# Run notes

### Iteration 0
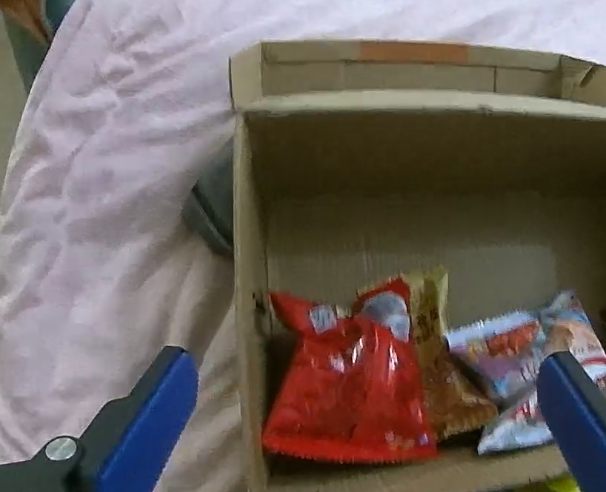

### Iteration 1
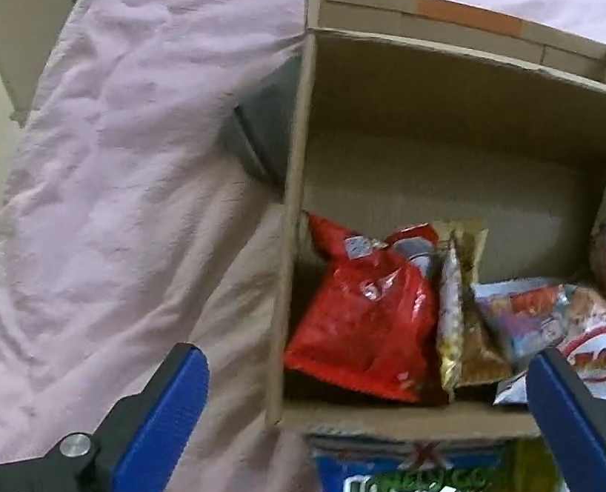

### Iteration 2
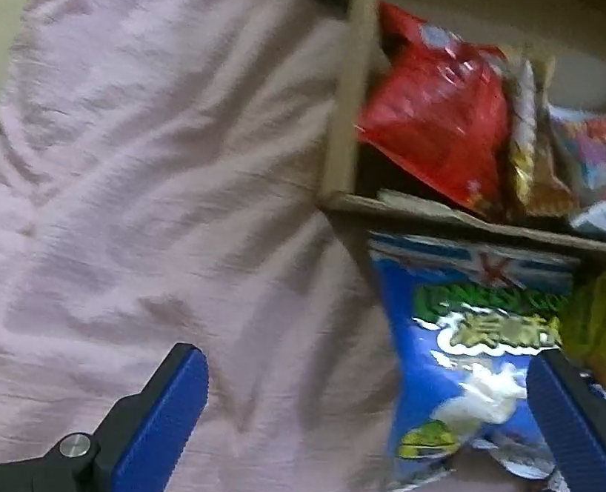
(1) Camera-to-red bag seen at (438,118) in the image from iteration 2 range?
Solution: Around 176 mm.
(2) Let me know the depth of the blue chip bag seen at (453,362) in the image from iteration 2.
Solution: Approximately 158 mm.
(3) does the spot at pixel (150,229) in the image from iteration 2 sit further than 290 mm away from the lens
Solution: No.
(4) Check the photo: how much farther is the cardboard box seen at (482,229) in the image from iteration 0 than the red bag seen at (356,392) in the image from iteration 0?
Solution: About 88 mm.
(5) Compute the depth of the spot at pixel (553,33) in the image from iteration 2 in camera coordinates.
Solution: I'd say 239 mm.
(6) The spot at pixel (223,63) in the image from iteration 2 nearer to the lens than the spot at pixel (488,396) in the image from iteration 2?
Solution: No.
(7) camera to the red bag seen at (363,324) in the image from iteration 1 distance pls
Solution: Estimated at 213 mm.
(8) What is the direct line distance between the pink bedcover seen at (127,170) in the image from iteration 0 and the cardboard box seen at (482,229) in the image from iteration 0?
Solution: Looks like 288 mm.
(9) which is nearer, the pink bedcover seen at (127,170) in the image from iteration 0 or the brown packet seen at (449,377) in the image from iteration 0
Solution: The brown packet is the nearer one.
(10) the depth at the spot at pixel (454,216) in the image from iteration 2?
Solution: I'd say 145 mm.
